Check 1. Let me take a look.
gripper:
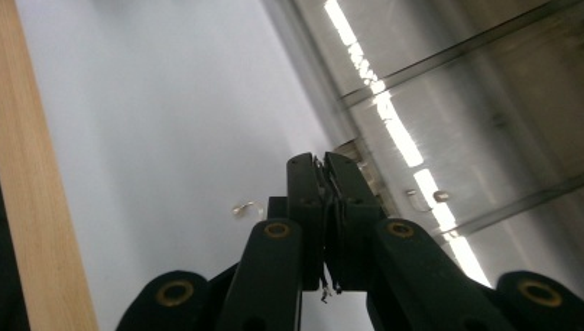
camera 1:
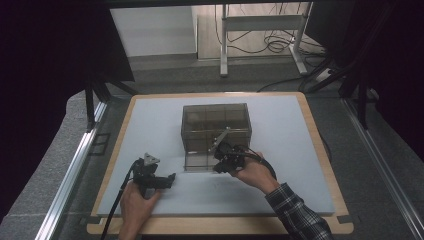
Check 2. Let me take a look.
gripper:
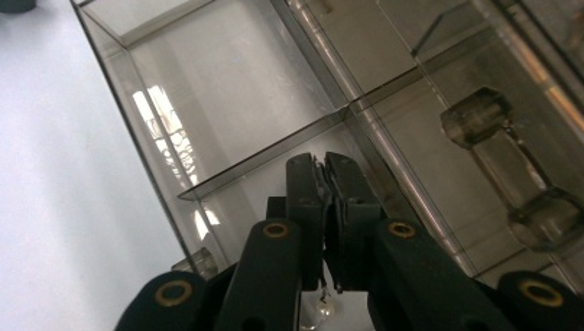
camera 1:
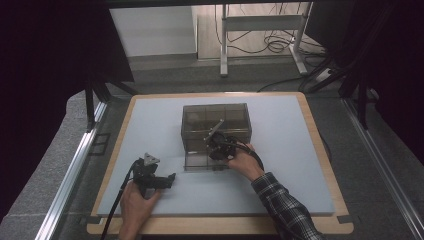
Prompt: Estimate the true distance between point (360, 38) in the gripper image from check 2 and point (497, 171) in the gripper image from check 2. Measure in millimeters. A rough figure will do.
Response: About 83 millimetres

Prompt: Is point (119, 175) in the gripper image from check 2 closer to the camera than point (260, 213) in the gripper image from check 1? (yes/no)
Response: Yes

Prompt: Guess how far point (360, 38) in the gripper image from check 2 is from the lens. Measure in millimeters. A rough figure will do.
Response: About 128 millimetres

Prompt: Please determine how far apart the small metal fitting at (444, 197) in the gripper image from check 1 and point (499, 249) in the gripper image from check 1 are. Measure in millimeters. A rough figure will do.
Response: About 32 millimetres

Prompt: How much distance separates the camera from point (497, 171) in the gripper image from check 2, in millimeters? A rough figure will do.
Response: About 66 millimetres

